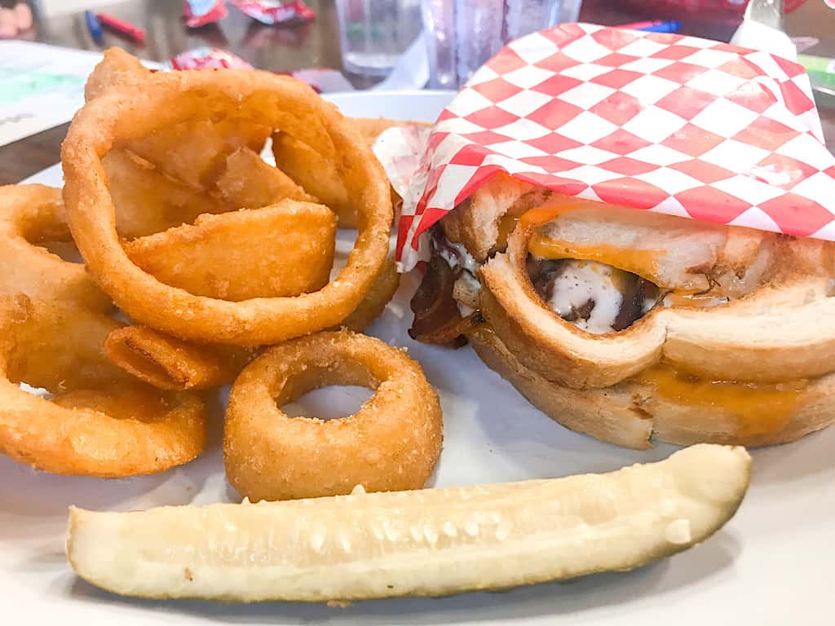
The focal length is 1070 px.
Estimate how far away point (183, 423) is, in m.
0.23
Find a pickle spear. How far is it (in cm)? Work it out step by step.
Pixel: (413, 535)
Edge pixels: (72, 565), (739, 500)
Size in pixels = √((739 − 72)² + (565 − 500)²) = 670 px
Actual size ≈ 11.9 cm
Distance = focal length × actual size / size in pixels = 1070 × 11.9 / 670 = 19.0 cm
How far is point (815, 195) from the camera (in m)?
0.22
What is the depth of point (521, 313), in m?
0.23
